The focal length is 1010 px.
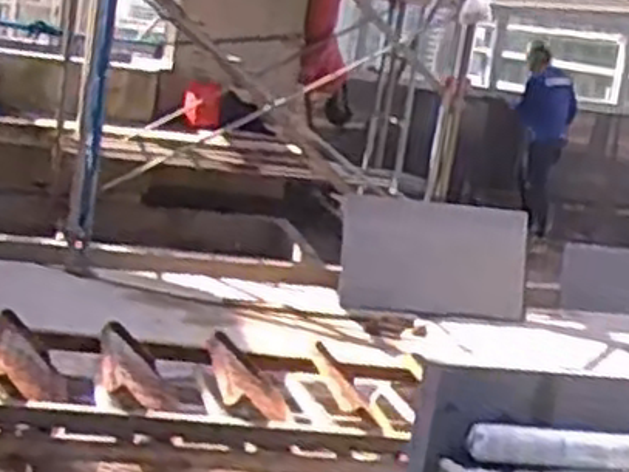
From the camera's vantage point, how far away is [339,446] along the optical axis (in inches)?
102.27

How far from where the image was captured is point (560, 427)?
1346mm

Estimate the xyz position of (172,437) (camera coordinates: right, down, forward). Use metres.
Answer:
(-0.351, 0.492, 2.511)

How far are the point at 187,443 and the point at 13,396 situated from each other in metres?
0.442

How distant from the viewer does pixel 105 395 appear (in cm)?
248.6

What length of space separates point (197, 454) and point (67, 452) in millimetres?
320

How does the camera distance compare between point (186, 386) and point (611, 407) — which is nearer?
point (611, 407)

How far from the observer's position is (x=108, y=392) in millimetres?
2465

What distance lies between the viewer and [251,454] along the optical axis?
2.567 m

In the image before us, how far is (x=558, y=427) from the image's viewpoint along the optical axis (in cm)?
134.6

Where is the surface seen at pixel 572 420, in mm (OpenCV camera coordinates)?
(331, 236, 1350)

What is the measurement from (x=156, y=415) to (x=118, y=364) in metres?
0.254

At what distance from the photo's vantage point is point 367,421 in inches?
103.08

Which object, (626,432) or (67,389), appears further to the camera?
(67,389)

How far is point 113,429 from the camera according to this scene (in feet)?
8.105

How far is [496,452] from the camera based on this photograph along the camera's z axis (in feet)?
4.273

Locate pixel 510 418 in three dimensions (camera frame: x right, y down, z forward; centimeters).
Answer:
(24.9, 23.2, 133.3)

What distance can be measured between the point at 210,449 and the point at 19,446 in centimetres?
46.9

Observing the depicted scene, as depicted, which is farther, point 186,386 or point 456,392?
point 186,386

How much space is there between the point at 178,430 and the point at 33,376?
409mm

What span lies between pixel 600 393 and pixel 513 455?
15.6 cm
